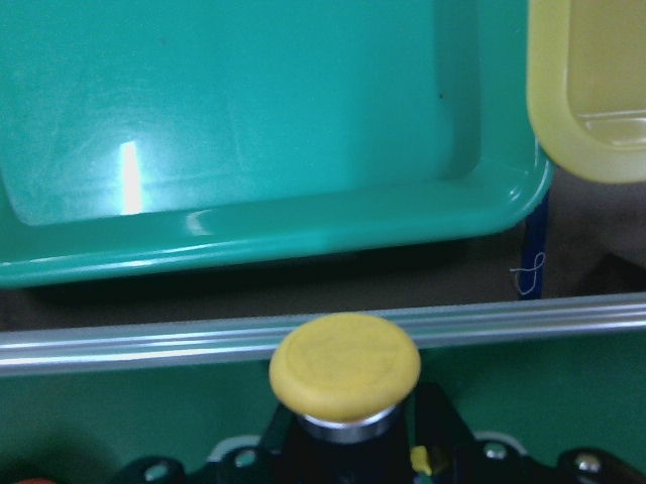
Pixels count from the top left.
In this image, the depth of point 335,225 is roughly 19.4cm.
The camera depth at point 10,450 is 17.2cm.
Comparing point 216,202 with point 406,466, the object at greater depth is point 216,202.
